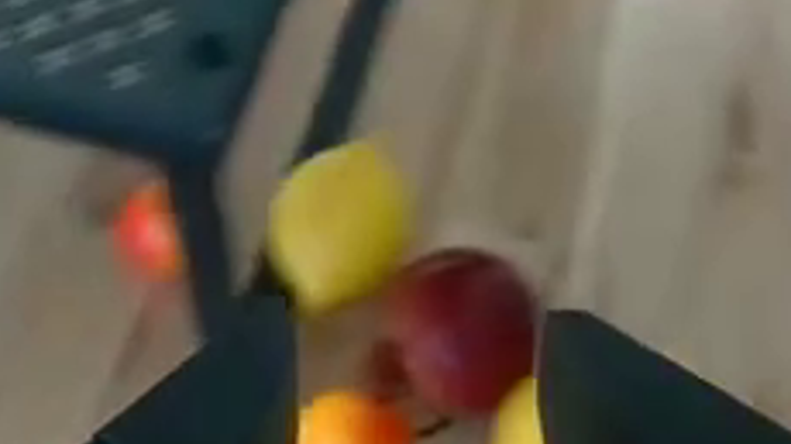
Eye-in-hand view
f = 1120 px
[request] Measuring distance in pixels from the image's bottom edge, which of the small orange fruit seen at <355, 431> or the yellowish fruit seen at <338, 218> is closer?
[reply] The small orange fruit.
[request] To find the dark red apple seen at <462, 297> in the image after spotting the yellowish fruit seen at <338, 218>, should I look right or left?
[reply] Right.
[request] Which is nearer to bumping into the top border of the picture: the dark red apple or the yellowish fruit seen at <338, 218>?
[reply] The yellowish fruit.
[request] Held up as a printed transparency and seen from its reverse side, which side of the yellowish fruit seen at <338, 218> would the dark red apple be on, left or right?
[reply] Left.
